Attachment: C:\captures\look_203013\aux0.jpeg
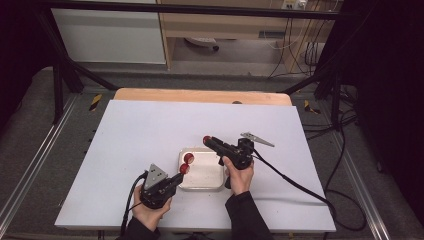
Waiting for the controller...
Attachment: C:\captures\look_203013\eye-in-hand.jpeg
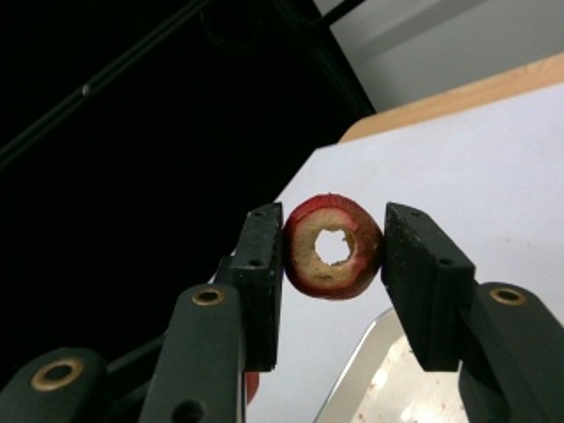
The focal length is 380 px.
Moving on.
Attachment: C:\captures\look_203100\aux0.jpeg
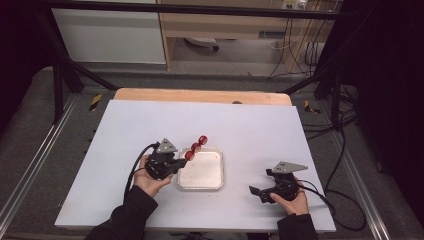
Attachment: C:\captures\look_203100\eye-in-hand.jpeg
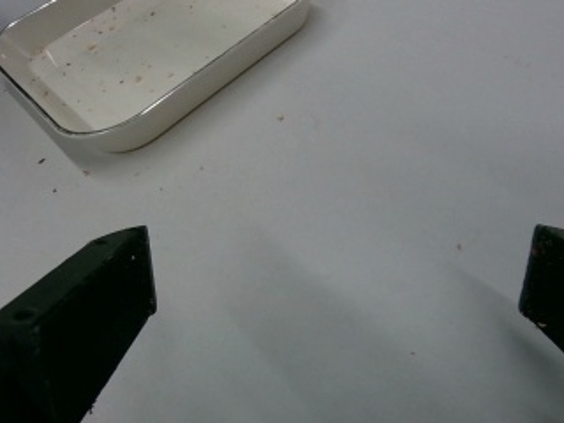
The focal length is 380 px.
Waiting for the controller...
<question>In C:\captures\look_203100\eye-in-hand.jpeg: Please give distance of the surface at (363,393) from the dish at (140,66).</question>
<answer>Approximately 7.6 inches.</answer>
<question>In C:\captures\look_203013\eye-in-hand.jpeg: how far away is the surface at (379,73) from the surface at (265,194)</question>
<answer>I'd say 32.2 inches.</answer>
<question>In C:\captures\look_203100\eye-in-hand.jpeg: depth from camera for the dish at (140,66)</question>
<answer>It's 8.3 inches away.</answer>
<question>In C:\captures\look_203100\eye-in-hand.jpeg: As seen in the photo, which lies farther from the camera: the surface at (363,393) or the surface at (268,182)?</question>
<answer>It's the surface at (268,182).</answer>
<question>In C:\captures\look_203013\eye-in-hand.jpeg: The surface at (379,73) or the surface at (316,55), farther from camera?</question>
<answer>The surface at (379,73).</answer>
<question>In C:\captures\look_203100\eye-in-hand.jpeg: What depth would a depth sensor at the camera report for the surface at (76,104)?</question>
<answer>It's roughly 8.0 inches from the lens.</answer>
